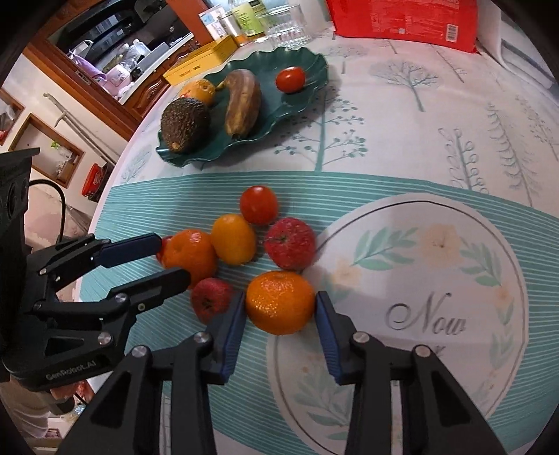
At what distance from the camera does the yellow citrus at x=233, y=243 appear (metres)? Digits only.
0.139

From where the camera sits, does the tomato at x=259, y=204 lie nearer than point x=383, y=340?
No

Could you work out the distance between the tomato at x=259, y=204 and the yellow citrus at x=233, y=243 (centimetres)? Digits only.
3.1

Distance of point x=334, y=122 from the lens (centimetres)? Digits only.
17.4

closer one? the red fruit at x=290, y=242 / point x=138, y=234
red fruit at x=290, y=242

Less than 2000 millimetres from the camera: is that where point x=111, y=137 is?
Yes

